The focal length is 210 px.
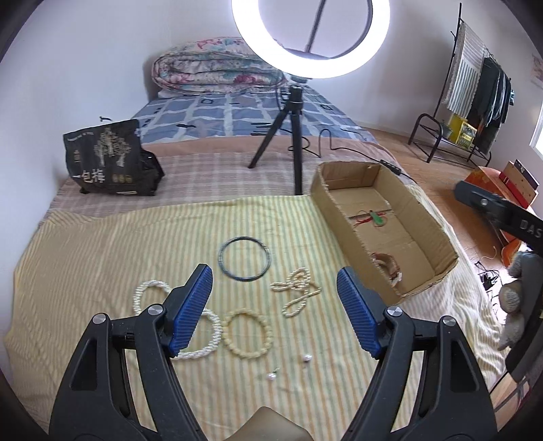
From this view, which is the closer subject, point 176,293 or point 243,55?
point 176,293

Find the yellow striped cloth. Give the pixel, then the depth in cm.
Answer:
[102, 258], 23.8 cm

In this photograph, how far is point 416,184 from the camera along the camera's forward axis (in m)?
0.46

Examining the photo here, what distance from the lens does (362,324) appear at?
7.3 centimetres

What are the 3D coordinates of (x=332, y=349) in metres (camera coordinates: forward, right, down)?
(0.200, 0.070, 0.159)

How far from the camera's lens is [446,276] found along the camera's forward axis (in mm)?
271

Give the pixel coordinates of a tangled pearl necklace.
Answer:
[296,291]

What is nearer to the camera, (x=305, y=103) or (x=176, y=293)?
(x=176, y=293)

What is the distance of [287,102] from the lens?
12.60 inches

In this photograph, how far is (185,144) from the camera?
0.49m

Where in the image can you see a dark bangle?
(245, 258)

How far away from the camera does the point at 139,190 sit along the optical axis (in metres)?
0.33

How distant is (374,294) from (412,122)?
2.38 meters

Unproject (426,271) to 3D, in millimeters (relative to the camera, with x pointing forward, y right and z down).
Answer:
(273, 260, 98)

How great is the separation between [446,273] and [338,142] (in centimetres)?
47.3

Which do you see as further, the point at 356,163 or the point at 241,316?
the point at 356,163

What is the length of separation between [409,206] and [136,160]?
0.50 metres

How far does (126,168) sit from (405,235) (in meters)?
0.52

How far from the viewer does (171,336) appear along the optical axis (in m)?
0.06

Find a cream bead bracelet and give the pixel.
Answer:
(247, 334)

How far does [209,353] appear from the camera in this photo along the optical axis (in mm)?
186
